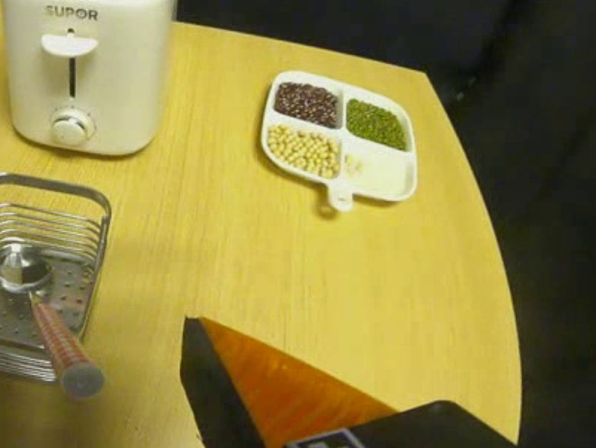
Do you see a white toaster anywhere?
Yes.
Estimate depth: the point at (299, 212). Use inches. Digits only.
15
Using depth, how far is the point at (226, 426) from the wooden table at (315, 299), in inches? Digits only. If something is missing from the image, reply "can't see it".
9
